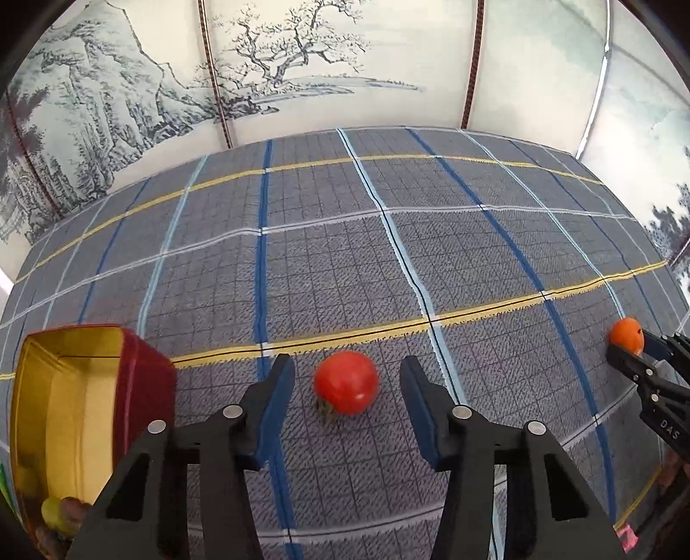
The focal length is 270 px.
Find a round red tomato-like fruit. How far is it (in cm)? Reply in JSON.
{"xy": [346, 381], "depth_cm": 11.4}
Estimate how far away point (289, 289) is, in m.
0.176
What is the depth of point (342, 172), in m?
0.263
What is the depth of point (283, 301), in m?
0.170
